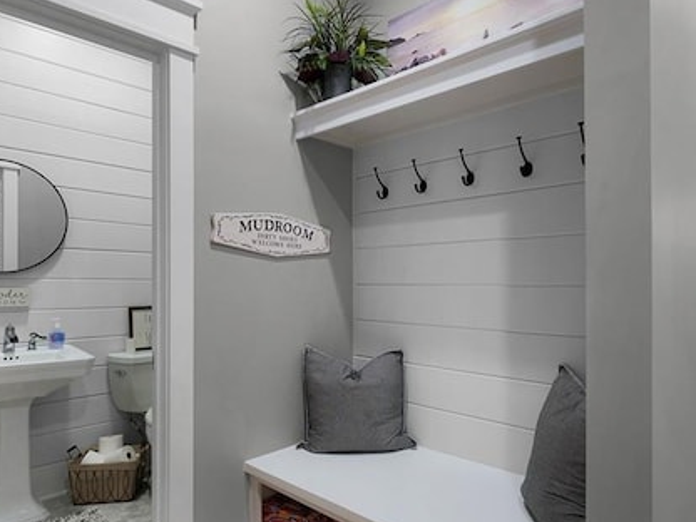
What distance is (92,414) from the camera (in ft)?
10.0

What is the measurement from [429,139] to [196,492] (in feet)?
5.36

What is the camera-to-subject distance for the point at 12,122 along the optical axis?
2.80m

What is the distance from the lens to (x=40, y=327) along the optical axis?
285cm

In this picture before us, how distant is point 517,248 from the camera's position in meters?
1.77

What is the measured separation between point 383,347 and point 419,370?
222 mm

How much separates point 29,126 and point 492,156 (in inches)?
100

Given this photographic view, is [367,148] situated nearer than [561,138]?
No

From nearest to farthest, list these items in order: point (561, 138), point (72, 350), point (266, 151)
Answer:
point (561, 138) < point (266, 151) < point (72, 350)

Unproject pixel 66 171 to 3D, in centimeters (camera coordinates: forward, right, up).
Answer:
(298, -164, 52)

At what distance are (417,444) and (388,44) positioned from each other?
1.71 metres

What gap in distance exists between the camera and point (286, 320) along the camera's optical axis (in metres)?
2.05

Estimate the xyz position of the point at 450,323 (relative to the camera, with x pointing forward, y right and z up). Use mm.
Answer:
(1964, 424, -257)

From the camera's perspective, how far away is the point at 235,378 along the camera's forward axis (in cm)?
187

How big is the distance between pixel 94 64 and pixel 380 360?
8.32ft

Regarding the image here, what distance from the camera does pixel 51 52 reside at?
2.95 meters

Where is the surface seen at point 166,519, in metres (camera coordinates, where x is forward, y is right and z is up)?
(1.68, -0.61, -0.88)

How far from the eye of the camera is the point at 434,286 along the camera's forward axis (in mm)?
2034

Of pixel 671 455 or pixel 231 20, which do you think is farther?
pixel 231 20

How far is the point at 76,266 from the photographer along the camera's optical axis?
3000mm

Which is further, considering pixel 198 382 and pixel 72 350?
pixel 72 350

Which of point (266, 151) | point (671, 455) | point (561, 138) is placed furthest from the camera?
point (266, 151)

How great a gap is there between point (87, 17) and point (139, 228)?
6.24 ft
